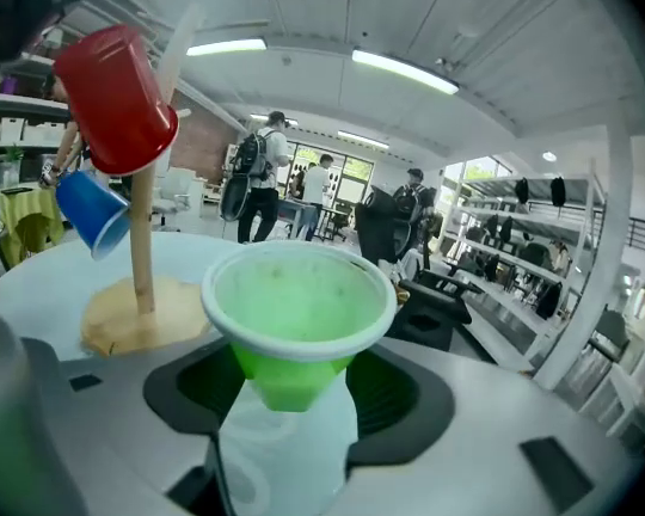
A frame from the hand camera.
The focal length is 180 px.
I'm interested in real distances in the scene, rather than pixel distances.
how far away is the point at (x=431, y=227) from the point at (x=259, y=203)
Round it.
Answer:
Around 166 cm, point to point.
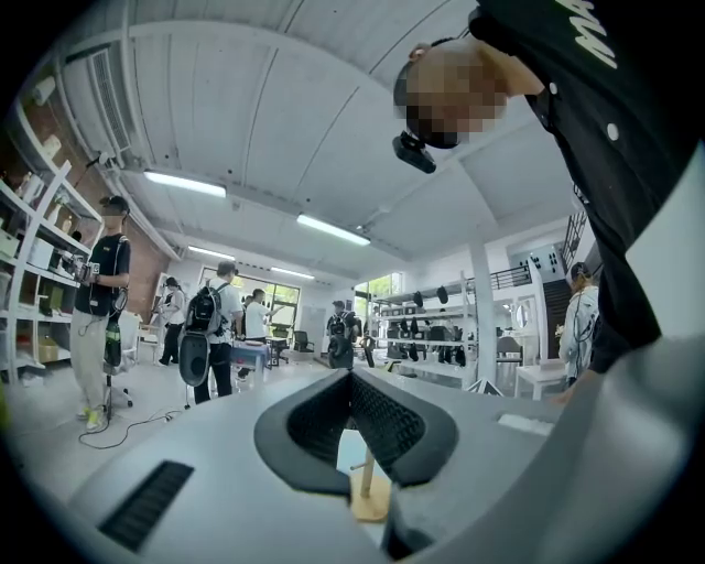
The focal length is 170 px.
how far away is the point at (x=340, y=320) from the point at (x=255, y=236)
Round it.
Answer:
Around 269 cm, point to point.
